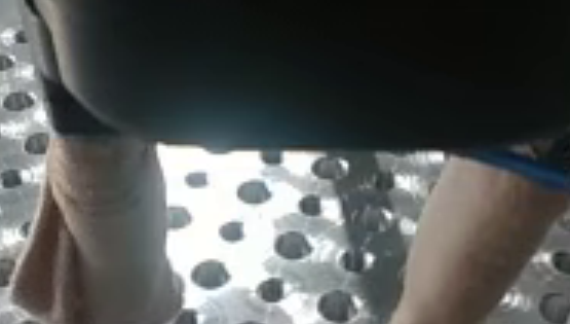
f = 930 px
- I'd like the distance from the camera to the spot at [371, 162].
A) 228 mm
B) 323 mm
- A
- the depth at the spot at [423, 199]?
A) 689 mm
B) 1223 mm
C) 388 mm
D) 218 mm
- D
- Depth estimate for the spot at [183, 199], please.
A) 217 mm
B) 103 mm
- A
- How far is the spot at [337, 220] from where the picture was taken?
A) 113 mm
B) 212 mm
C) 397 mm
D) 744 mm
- B
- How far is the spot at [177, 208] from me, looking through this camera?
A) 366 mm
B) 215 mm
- B
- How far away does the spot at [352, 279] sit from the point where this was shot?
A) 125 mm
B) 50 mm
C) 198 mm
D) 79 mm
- C
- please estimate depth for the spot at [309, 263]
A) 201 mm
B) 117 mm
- A
